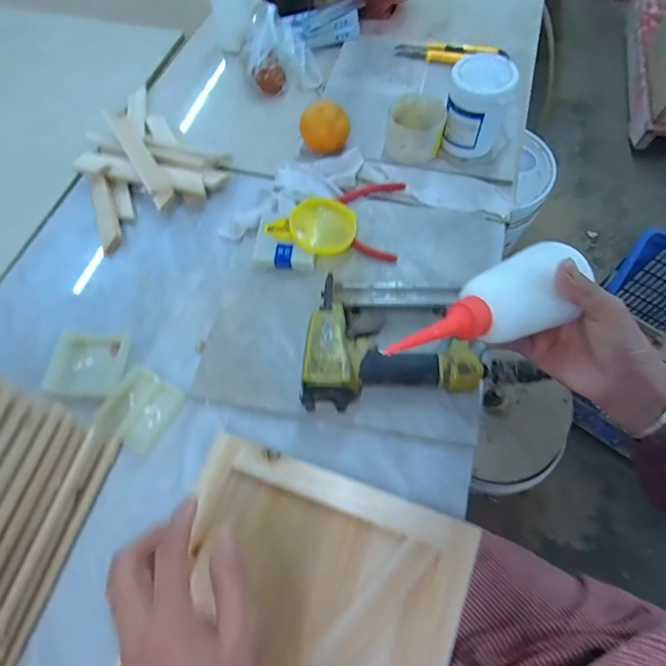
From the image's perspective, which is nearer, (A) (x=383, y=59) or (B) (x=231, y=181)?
(B) (x=231, y=181)

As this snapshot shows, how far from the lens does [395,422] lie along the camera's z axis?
0.421m

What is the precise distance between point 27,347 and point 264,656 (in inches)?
15.86

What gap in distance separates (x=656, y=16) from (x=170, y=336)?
2217 mm

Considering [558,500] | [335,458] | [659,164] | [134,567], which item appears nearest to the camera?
[134,567]

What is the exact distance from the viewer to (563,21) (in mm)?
2062

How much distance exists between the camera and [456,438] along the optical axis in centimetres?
41.1

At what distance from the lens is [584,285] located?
286 mm

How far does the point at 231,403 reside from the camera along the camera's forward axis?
43.4 centimetres

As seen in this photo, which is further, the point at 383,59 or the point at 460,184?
the point at 383,59

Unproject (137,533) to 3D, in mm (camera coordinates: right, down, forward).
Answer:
(-183, 187, 387)

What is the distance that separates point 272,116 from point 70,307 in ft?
1.374

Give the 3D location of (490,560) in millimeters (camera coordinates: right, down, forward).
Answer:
(165, 239, 435)

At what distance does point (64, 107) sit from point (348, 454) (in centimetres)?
86.2

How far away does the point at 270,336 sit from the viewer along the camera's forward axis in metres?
0.469

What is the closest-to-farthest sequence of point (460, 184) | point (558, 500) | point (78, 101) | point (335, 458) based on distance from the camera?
point (335, 458) < point (460, 184) < point (78, 101) < point (558, 500)

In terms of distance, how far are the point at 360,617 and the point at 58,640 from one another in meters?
0.255

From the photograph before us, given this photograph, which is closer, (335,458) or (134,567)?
(134,567)

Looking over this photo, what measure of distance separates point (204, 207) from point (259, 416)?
308mm

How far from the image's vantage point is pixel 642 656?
23.3 cm

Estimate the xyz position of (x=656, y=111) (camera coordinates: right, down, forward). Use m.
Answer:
(1.087, -0.745, 1.398)

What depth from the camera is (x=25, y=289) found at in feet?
1.700

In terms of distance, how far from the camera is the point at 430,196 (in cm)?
55.3
